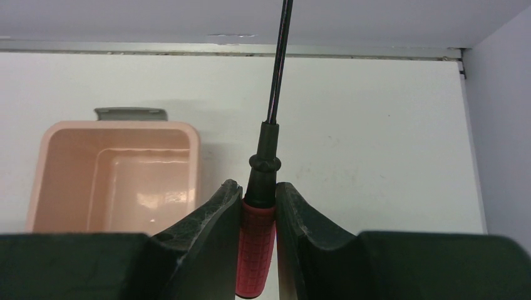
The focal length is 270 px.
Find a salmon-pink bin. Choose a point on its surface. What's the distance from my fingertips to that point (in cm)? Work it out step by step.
Where the fingertips would meet: at (257, 182), depth ~ 14.9 cm
Salmon-pink bin: at (116, 182), depth ~ 49.3 cm
Ahead = object depth - fingertip depth = 49.3 - 14.9 = 34.4 cm
Right of the fingertips ~ -26.5 cm
Down from the fingertips ~ 4.2 cm
Straight-line distance = sqrt(ahead**2 + right**2 + down**2) = sqrt(34.4**2 + (-26.5)**2 + 4.2**2) = 43.6 cm
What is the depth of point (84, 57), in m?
0.549
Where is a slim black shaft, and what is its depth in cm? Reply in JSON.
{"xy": [275, 90], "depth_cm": 12.9}
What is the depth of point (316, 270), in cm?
4.9
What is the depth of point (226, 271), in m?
0.090
